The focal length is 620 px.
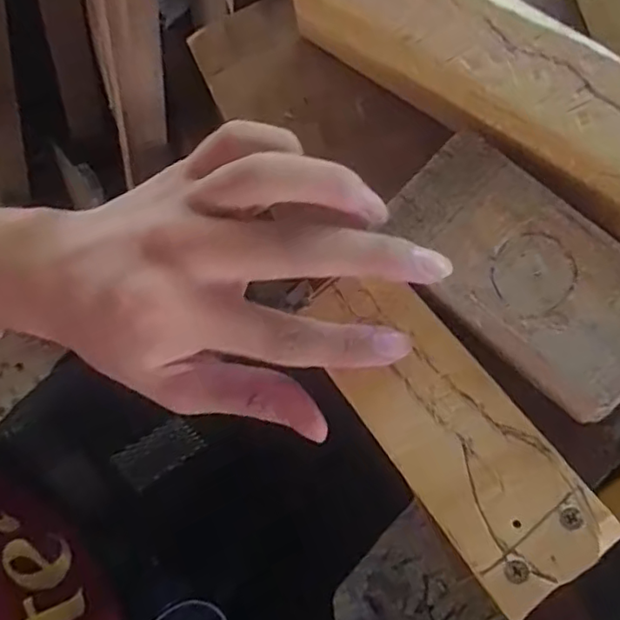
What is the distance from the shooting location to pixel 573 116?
22.3 cm

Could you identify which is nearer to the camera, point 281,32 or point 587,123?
point 587,123

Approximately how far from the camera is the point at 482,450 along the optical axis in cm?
22.7

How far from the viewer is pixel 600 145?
221mm

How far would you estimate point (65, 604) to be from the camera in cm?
30.8

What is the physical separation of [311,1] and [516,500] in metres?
0.211

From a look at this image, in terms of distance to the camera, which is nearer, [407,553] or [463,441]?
[463,441]

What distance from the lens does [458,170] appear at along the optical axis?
240mm

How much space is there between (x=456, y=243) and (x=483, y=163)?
3.6 cm

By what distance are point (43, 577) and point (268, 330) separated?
17.3 cm

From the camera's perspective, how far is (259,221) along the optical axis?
0.689 feet

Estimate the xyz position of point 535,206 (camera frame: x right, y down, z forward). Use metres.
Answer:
(0.088, -0.040, 0.233)

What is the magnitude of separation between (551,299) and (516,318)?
15 mm

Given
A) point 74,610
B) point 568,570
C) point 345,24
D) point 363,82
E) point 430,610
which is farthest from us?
point 430,610

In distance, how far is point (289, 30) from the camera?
284mm

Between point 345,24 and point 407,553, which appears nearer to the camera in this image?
point 345,24

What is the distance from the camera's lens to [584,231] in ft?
0.751

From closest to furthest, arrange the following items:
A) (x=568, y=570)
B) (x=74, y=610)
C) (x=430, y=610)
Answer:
(x=568, y=570), (x=74, y=610), (x=430, y=610)

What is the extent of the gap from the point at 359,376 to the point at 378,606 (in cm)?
80.9

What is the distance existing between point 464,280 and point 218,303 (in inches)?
3.56

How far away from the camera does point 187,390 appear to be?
0.242m

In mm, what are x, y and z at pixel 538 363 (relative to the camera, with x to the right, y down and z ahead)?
(84, 19, 224)

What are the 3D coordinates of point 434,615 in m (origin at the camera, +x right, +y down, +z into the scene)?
(0.178, 0.426, 0.905)
